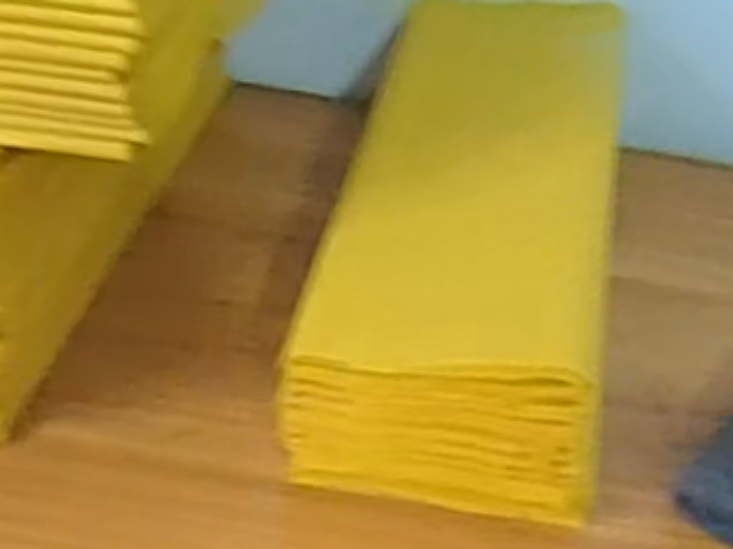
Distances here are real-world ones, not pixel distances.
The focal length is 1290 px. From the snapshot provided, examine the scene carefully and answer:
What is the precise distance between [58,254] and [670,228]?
12.45 inches

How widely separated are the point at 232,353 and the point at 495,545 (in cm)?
15.6

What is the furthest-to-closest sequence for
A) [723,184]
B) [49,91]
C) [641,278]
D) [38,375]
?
1. [723,184]
2. [641,278]
3. [38,375]
4. [49,91]

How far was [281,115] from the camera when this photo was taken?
804mm

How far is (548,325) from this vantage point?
51.6 cm

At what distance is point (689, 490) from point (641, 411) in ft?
0.209

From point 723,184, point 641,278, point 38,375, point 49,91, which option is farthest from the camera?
point 723,184

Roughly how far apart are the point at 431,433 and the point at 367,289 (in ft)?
0.216

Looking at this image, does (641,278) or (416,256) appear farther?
(641,278)

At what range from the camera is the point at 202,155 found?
2.457 feet

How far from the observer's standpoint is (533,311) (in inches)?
20.36

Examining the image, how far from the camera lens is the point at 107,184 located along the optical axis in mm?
628

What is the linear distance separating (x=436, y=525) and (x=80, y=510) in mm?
146

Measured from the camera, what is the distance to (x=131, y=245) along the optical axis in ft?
2.188

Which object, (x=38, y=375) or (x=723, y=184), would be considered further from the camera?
(x=723, y=184)

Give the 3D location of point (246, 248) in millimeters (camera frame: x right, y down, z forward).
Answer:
(-61, -14, 668)

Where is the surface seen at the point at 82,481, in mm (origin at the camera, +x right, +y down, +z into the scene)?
(-118, 87, 551)

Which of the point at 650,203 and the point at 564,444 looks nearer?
the point at 564,444

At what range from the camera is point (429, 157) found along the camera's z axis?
1.949 ft

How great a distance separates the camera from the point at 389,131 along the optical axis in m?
0.626

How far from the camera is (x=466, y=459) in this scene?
0.517 meters

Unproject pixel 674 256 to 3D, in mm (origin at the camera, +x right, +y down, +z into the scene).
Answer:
(162, -9, 670)

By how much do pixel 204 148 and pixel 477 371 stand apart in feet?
1.027
